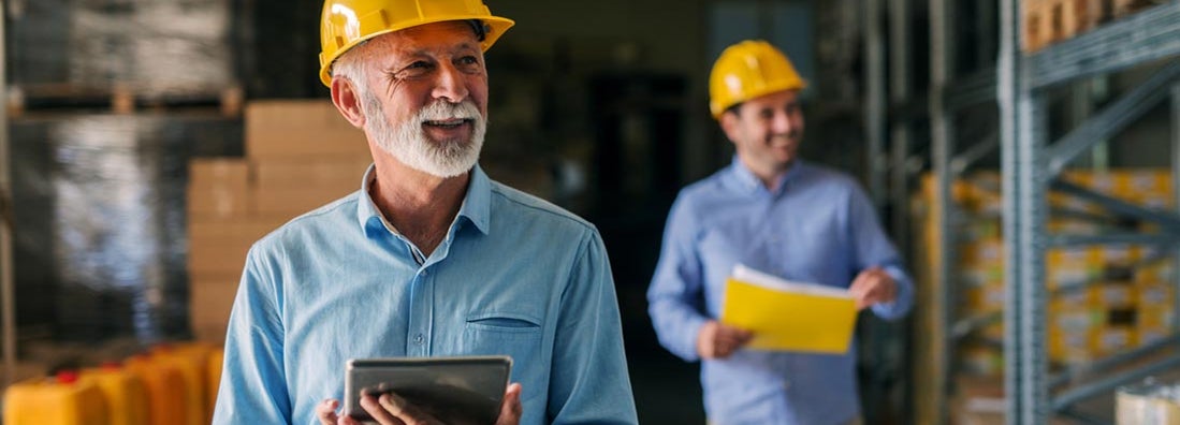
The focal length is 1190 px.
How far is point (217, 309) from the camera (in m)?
5.457
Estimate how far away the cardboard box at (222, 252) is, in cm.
540.6
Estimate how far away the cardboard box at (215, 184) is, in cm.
540.2
